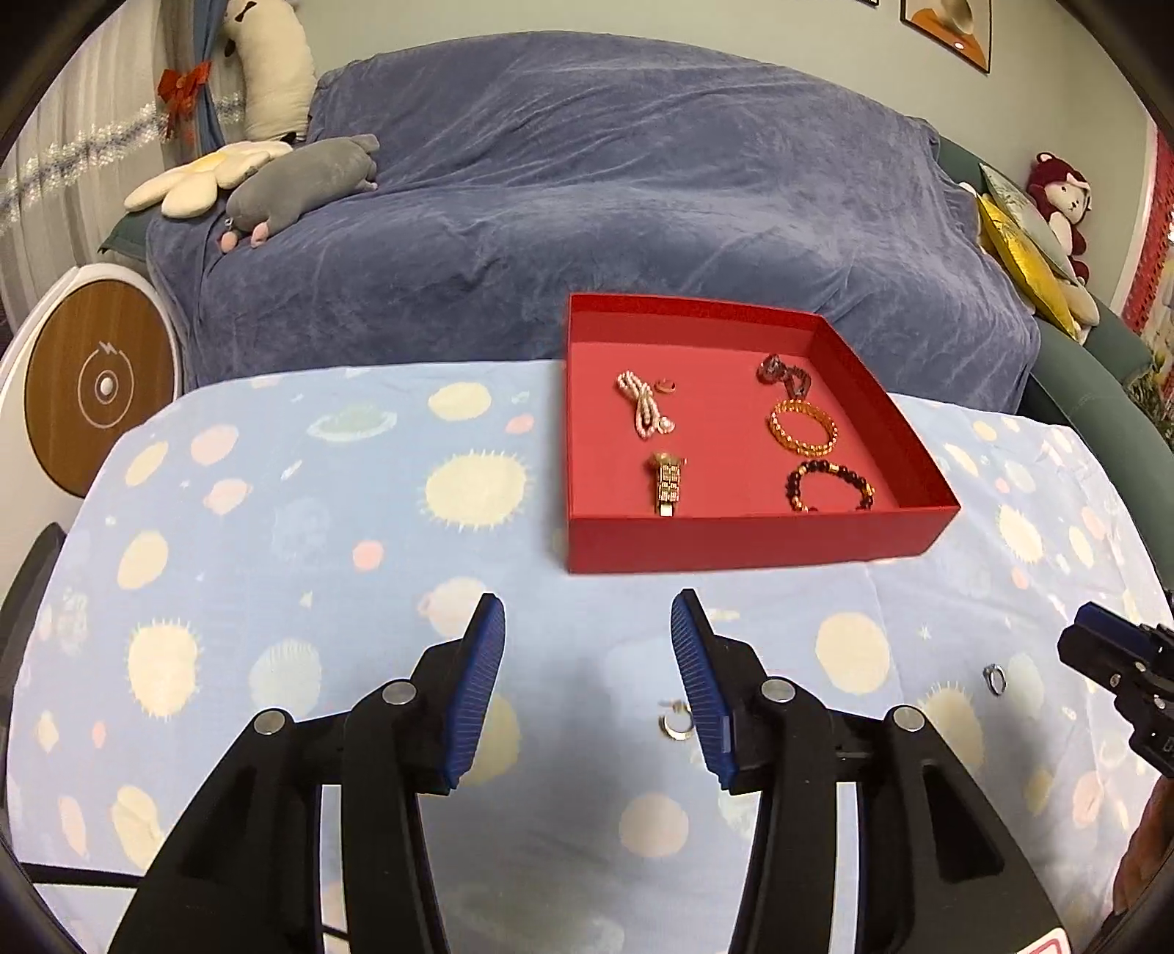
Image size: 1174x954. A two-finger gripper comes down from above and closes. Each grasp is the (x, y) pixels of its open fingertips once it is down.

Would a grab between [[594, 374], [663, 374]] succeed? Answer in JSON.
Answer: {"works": false, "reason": "misses"}

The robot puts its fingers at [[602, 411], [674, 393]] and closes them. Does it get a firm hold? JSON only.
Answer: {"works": true}

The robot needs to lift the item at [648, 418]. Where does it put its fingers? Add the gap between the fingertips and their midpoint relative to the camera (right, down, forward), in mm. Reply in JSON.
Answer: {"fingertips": [[616, 411], [667, 400]], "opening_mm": 42, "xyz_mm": [39, -65, 330]}

